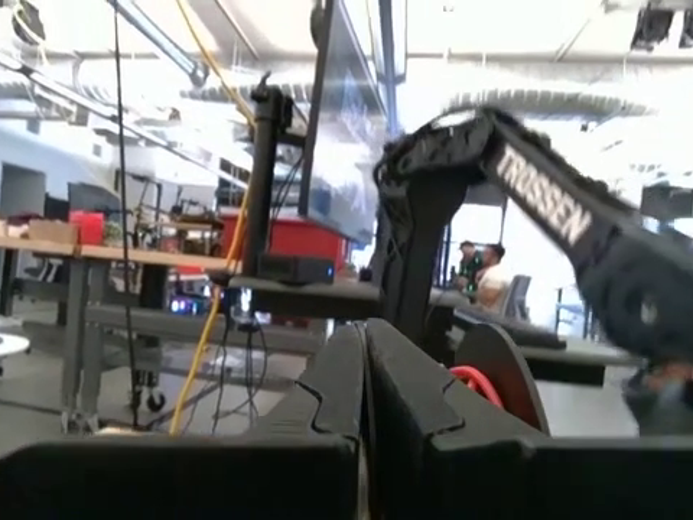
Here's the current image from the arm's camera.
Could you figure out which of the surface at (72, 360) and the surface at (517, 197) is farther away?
surface at (72, 360)

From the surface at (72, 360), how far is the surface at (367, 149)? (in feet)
6.5

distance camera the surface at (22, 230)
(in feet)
7.9

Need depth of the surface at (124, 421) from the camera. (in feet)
8.5

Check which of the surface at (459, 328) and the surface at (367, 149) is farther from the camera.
surface at (367, 149)

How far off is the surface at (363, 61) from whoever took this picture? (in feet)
3.6

